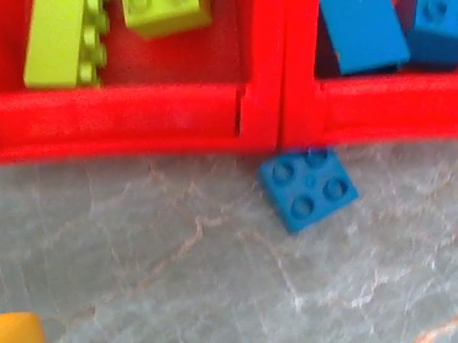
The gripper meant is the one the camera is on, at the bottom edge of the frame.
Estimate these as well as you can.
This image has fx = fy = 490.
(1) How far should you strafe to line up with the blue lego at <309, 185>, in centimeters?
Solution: Maybe 1.3 centimeters to the right.
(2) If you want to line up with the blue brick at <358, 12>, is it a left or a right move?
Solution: The blue brick at <358, 12>? right.
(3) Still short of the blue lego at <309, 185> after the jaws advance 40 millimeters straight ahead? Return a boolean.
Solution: true
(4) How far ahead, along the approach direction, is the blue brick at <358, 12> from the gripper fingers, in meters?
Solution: Estimated 0.142 meters.
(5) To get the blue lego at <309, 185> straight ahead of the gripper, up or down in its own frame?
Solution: In gripper coordinates, the vertical direction toward the blue lego at <309, 185> is down.
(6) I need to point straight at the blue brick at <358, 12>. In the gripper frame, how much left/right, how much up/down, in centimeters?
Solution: Go 3.3 centimeters to the right and 3.8 centimeters up.
